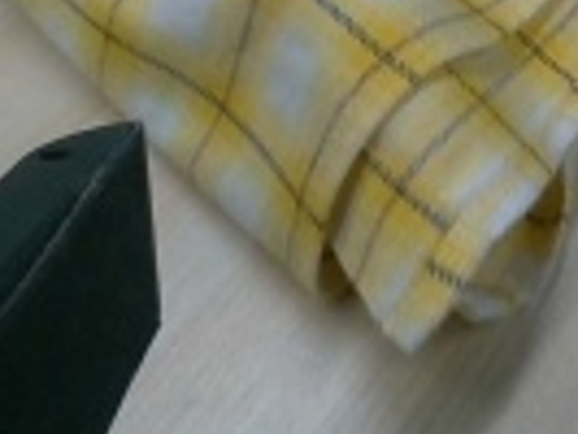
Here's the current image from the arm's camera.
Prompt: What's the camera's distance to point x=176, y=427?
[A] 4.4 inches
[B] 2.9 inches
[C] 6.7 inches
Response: C

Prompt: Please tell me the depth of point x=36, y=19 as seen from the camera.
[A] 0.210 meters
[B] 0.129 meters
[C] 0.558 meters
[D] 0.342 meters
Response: A

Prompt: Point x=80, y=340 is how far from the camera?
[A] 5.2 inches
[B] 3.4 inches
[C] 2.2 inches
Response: B

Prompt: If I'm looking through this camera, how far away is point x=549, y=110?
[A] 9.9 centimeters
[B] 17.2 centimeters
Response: B

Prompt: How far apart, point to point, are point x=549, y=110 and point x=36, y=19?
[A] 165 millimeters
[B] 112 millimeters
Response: B

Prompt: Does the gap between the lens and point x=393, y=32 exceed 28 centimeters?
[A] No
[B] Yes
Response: A

